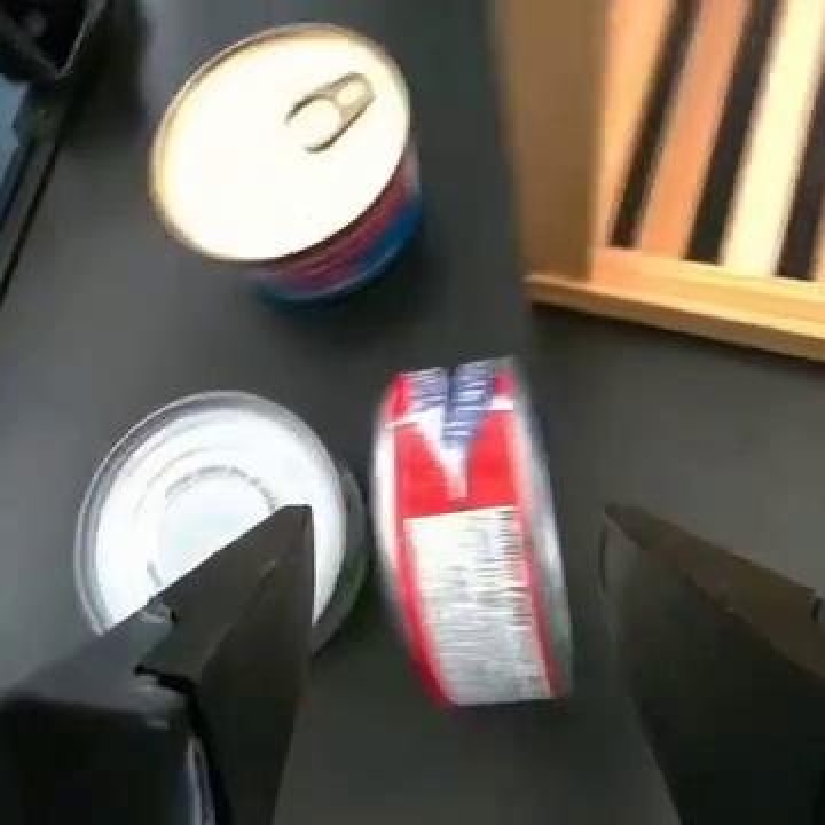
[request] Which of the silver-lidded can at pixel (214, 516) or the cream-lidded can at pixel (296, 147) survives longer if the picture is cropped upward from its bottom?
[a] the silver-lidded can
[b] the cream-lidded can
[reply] b
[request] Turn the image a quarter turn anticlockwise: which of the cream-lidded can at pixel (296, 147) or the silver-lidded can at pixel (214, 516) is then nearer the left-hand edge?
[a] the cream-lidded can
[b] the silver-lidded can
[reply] a
